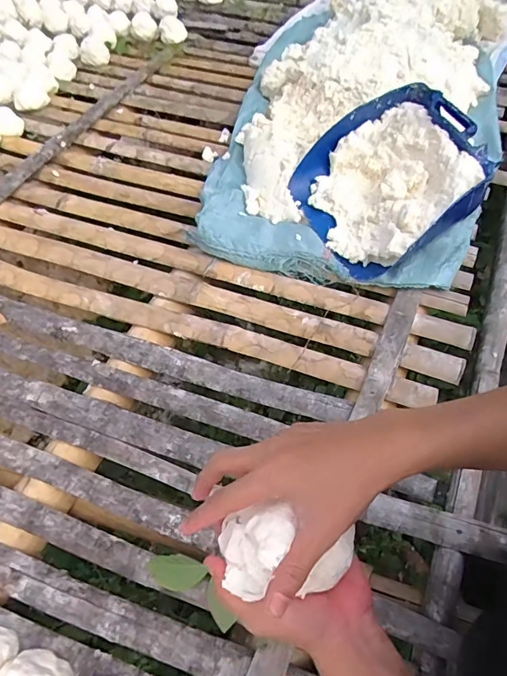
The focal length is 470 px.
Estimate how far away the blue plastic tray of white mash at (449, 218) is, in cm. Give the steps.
Edge pixels: (313, 230), (472, 120)
Real span ≈ 37.6 cm
Span in pixels = √((472 − 313)² + (230 − 120)²) = 193 px
Distance from the camera = focal length × real span ÷ span in pixels = 470 × 37.6 ÷ 193 = 91.6 cm
